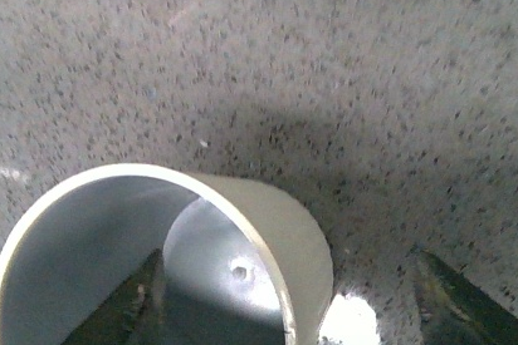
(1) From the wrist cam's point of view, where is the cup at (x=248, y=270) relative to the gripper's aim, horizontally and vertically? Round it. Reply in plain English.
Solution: The end effector points straight at the cup at (x=248, y=270) after shifting 0 inches to the left and 3 inches down.
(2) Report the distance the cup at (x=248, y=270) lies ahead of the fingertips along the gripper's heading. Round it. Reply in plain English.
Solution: The forward offset of the cup at (x=248, y=270) from the gripper's fingertips along the gripper's axis is 3 inches.
